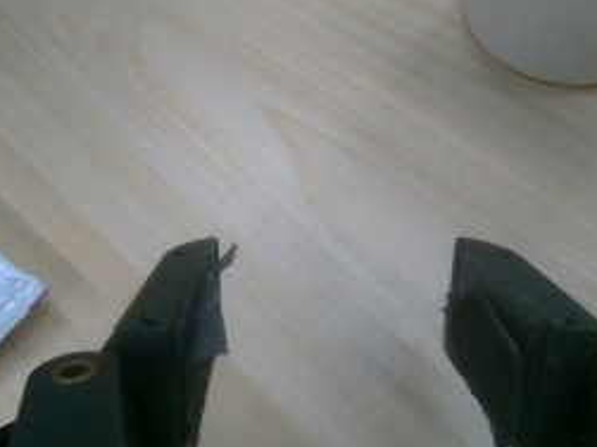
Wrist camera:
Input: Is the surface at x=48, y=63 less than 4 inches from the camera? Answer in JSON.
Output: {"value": false}
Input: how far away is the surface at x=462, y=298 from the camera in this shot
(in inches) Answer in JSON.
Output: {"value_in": 3.7}
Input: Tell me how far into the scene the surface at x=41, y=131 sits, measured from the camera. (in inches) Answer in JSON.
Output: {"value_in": 7.7}
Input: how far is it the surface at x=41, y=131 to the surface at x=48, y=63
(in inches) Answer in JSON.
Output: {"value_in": 1.3}
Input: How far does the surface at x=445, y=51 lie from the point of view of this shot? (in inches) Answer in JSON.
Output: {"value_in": 7.2}
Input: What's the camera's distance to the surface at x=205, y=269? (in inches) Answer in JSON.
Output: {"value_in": 3.5}
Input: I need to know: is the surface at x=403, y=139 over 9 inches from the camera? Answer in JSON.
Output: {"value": false}
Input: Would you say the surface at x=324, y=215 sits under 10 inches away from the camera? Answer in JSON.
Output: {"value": true}
